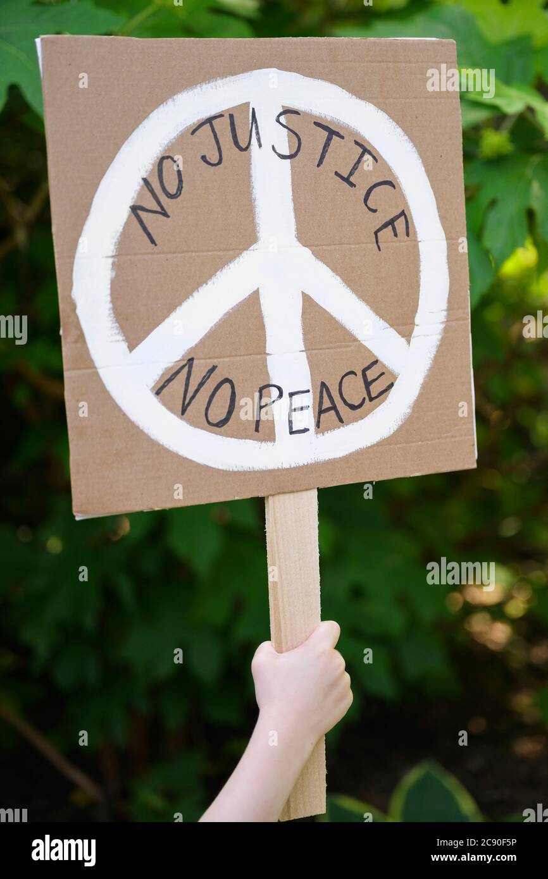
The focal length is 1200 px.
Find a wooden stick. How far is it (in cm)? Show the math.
Pixel: (297, 613)
Edges: (288, 494), (307, 813)
Span in pixels = √((307 - 288)² + (813 - 494)²) = 320 px
Real span ≈ 31.5 cm
Depth = focal length · real span / span in pixels = 1200 · 31.5 / 320 = 118.1 cm
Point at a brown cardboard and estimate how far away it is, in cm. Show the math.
Pixel: (230, 229)
Edges: (240, 40), (268, 493)
Span in pixels = √((268 - 240)² + (493 - 40)²) = 454 px
Real span ≈ 44.3 cm
Depth = focal length · real span / span in pixels = 1200 · 44.3 / 454 = 117.1 cm
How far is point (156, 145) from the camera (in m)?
1.136
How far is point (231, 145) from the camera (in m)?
1.159
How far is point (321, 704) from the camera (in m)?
1.157
